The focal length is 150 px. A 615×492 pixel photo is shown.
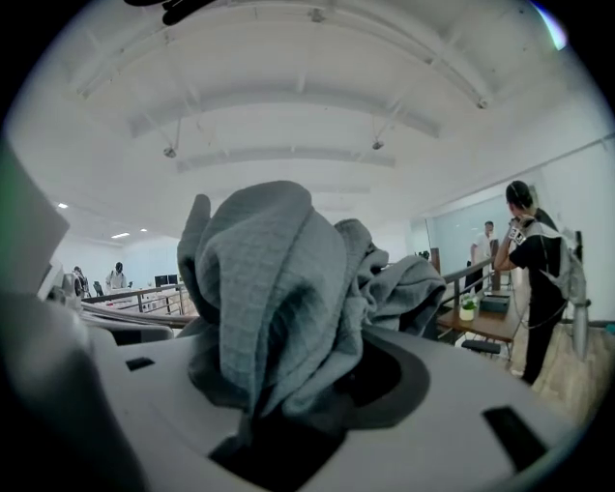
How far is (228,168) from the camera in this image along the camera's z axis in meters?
3.024

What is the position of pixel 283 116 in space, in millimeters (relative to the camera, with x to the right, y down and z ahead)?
(-408, -2190, 1992)

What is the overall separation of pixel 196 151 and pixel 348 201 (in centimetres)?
494.0

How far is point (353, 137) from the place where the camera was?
259.7 cm

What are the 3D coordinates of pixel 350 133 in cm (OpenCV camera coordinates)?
(86.2, -228.9, 249.1)

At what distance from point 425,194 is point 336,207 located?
3.398 m

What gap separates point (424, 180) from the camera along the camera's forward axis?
9.139ft

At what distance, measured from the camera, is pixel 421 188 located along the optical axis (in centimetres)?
291.2

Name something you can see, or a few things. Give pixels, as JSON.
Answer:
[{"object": "person", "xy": [536, 280]}, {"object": "wooden desk", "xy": [483, 323]}]

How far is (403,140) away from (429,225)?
3.057 meters

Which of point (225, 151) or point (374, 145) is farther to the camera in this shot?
point (225, 151)

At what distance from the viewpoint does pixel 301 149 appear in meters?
2.929

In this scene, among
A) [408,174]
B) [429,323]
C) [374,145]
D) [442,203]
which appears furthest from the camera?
[408,174]

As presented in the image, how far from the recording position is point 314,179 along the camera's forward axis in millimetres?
4055

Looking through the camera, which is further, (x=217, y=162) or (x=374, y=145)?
(x=217, y=162)

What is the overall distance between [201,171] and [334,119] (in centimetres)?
312.9

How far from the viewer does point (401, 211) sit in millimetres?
3632

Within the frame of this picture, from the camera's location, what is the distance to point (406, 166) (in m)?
3.219
